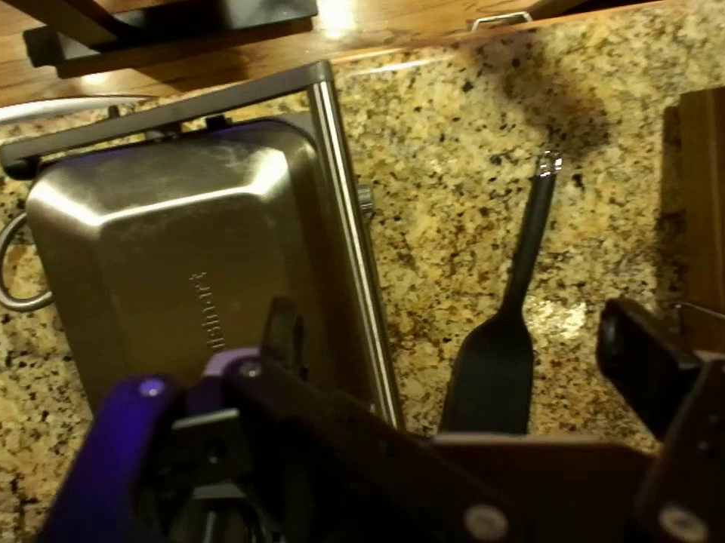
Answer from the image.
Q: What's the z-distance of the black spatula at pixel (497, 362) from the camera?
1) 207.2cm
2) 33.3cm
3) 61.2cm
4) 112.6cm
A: 3
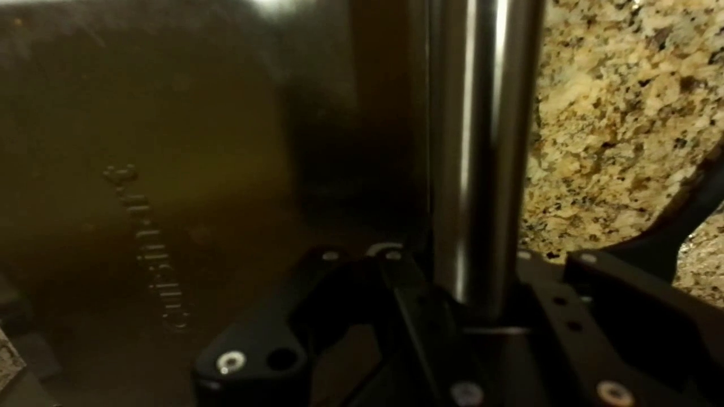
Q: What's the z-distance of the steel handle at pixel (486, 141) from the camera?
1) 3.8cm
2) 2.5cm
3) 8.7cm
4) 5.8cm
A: 3
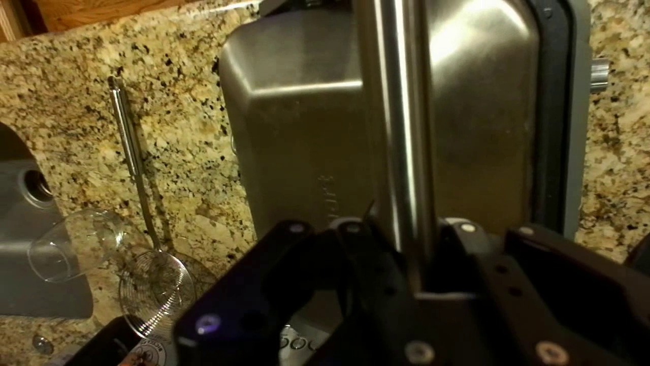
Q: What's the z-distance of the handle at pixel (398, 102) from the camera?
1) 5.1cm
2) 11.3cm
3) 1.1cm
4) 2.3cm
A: 2
